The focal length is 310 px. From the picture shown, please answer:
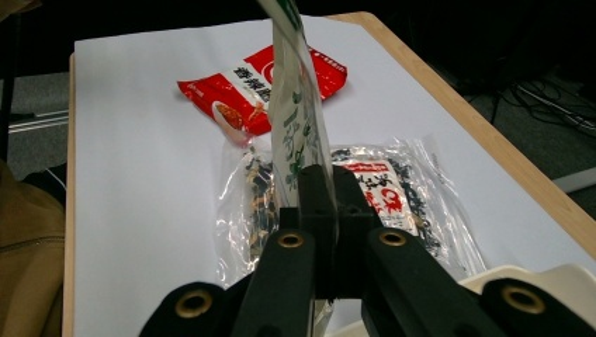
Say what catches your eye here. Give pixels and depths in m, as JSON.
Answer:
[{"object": "packet", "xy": [295, 106], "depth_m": 0.134}]

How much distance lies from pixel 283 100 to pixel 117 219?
0.859 ft

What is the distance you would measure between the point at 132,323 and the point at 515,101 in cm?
194.6

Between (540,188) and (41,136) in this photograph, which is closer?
(540,188)

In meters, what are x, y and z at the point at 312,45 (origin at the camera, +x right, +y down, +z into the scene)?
(0.028, -0.223, 0.546)

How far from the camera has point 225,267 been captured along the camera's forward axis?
0.292 meters

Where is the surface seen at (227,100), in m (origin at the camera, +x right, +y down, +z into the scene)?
(-0.095, -0.094, 0.413)

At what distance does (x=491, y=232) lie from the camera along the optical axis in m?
0.343

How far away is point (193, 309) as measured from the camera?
2.20 inches

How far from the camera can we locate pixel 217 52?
1.665 ft

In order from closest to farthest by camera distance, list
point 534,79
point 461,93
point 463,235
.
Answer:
point 463,235 → point 461,93 → point 534,79

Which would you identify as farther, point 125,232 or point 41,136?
point 41,136

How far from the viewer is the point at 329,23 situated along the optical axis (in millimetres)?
601

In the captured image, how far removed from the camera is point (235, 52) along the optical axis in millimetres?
512

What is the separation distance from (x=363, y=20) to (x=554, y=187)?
18.42 inches

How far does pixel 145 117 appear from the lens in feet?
1.338

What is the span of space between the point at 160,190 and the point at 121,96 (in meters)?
0.180

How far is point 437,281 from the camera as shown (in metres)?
0.059
